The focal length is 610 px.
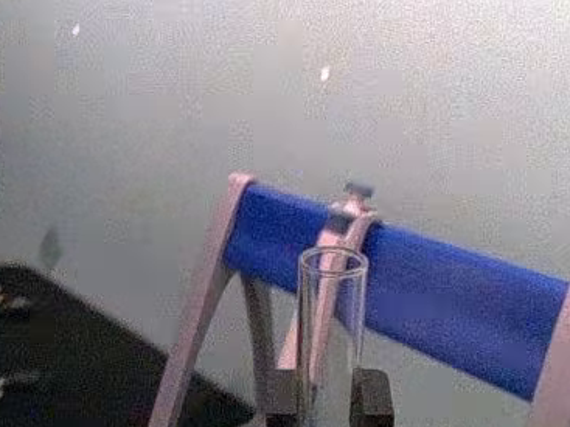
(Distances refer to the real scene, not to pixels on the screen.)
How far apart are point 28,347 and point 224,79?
0.396 metres

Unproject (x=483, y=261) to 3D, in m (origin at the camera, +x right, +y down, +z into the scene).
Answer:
(0.119, 0.029, 0.364)

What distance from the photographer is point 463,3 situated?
1.508ft

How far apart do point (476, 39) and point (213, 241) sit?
0.257 m

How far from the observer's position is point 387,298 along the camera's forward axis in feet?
1.304

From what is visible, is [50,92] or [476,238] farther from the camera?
[50,92]

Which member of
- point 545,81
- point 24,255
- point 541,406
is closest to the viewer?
point 541,406

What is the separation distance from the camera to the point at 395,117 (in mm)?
514

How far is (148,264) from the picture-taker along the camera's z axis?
77.8 centimetres

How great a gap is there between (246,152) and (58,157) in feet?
1.261

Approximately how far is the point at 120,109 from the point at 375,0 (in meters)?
0.395

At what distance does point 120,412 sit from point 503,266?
1.444 ft

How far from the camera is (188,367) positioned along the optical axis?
49.6cm

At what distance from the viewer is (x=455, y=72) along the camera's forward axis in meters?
0.471

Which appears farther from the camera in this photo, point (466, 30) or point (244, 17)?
point (244, 17)

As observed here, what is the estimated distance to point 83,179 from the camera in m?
0.857

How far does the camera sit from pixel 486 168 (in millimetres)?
465

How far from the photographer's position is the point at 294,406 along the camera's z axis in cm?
14.6

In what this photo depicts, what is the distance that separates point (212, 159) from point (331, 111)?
0.175 meters

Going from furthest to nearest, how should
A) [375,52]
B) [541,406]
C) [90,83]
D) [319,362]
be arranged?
1. [90,83]
2. [375,52]
3. [541,406]
4. [319,362]

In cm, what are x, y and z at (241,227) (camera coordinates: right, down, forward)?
(-3.4, 1.1, 48.6)

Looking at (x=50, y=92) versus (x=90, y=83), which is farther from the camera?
(x=50, y=92)

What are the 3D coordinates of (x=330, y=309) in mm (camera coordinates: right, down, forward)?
(10, 22, 140)
